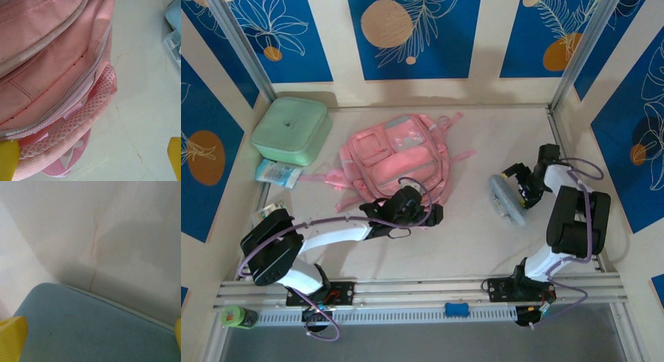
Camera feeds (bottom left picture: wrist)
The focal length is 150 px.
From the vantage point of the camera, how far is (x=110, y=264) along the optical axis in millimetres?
106

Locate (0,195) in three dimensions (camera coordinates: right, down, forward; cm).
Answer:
(-7.5, -6.4, 12.7)

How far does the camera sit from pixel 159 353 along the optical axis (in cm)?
8.2

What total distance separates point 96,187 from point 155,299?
83 mm

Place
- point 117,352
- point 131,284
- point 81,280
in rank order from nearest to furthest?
point 117,352, point 131,284, point 81,280

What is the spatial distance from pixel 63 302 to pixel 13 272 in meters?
0.096

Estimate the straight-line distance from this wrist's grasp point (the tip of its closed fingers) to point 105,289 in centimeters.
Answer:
3.2

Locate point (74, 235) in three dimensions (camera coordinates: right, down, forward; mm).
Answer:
(-11, -27, 110)

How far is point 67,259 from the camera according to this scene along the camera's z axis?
123 mm

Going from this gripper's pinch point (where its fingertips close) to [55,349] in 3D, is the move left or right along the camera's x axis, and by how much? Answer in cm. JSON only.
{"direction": "left", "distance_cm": 2.8}

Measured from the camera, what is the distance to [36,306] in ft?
0.348

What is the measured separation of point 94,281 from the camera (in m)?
0.120

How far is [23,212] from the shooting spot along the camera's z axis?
12.3cm

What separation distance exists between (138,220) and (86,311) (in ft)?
0.215

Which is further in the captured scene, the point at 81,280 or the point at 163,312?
the point at 81,280

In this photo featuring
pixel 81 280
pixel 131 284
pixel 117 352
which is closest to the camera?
pixel 117 352

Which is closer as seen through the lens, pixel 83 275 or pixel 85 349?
pixel 85 349

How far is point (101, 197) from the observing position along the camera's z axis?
3.50 inches

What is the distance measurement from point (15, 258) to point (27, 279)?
0.082 ft

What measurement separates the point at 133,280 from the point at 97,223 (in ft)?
0.152

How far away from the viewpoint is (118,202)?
0.086 metres

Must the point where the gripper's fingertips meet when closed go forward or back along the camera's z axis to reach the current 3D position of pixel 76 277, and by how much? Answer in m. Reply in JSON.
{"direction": "forward", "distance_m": 0.034}

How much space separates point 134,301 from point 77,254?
5.7cm

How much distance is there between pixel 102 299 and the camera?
11.9cm

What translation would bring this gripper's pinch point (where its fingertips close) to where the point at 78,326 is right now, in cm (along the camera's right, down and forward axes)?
(-1.4, 0.1, 0.0)

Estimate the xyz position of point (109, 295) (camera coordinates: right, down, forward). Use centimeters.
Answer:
(1.6, 2.0, 11.9)

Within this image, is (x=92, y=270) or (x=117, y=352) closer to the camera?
(x=117, y=352)
